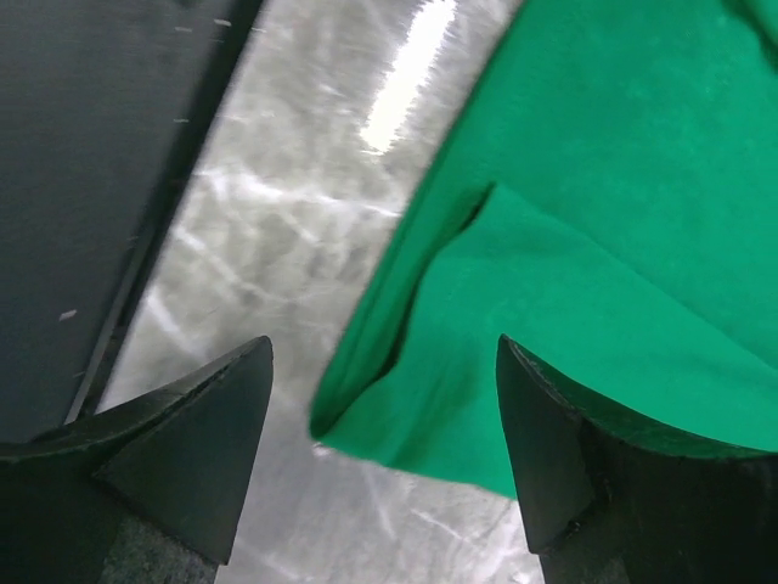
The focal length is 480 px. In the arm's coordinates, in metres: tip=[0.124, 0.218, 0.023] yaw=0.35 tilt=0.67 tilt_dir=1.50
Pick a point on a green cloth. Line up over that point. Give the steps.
Green cloth: at (609, 152)
Going straight down, the gripper lands at: (368, 331)
Error right in the picture ≈ 0.093 m
Error up in the picture ≈ 0.059 m
Picture right, in the arm's axes = (cos(yaw), sin(yaw)) = (cos(0.35), sin(0.35)) = (0.939, 0.343)
Picture up, in the arm's axes = (-sin(yaw), cos(yaw)) = (-0.343, 0.939)
Move = error right × picture right + error up × picture up = 0.093 × (0.939, 0.343) + 0.059 × (-0.343, 0.939) = (0.067, 0.087) m
New position = tip + move = (0.124, 0.218) + (0.067, 0.087) = (0.191, 0.305) m
Length of the move = √(0.067² + 0.087²) = 0.110 m
Already lined up (within 0.02 m)? 0.110 ≥ 0.02, so no
